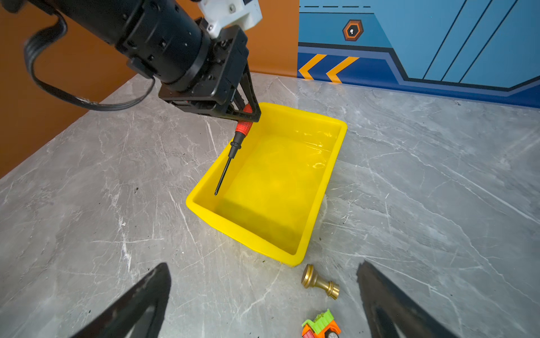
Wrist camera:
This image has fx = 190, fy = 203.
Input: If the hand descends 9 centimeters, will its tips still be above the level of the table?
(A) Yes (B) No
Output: A
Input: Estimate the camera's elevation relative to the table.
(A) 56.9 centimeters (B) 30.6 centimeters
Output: B
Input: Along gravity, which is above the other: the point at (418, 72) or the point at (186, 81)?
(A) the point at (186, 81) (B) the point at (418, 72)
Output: A
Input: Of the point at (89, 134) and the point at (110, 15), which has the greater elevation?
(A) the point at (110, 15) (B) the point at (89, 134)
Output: A
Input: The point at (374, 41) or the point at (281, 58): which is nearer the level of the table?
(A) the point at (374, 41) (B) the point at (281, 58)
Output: B
